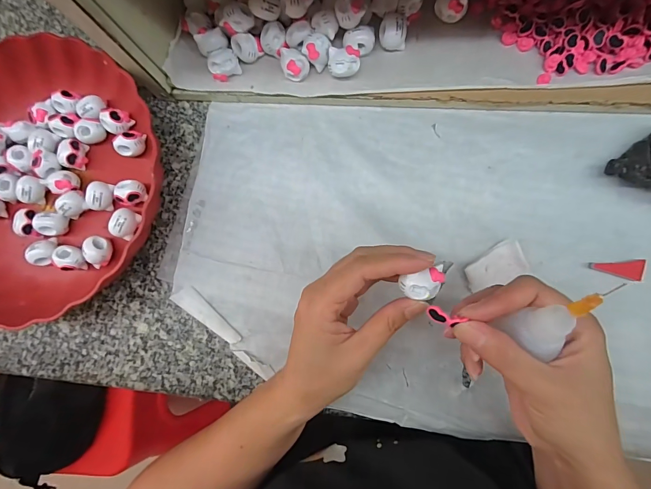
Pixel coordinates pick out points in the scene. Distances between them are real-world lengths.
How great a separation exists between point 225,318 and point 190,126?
179mm

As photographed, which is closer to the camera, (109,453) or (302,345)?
(302,345)

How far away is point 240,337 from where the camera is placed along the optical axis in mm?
289

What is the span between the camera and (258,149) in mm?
308

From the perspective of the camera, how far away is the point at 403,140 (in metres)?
0.29

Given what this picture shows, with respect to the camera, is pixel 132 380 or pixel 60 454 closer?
pixel 132 380

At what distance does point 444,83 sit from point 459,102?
0.066 feet

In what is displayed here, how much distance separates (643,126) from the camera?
0.26 meters

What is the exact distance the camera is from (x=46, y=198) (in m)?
0.33

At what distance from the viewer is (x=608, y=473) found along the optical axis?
0.582ft

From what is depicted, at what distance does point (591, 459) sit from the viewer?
17.6 centimetres

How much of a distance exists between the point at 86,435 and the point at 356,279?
61.7cm

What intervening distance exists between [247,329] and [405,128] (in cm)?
21.5

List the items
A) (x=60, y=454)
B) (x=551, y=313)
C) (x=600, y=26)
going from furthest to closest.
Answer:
(x=60, y=454) > (x=600, y=26) > (x=551, y=313)

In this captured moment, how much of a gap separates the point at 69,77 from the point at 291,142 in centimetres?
22.3

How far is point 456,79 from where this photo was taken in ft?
0.89

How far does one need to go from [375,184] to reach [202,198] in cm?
15.3

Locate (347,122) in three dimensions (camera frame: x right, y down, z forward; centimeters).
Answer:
(1.9, -10.6, 30.0)

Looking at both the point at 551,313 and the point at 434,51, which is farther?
the point at 434,51

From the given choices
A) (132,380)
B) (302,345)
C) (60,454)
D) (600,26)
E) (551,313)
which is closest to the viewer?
(551,313)

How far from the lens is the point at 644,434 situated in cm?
24.3

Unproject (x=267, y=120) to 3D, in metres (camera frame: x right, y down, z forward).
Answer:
(-0.052, -0.111, 0.310)

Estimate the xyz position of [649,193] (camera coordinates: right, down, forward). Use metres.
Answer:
(0.242, -0.038, 0.259)
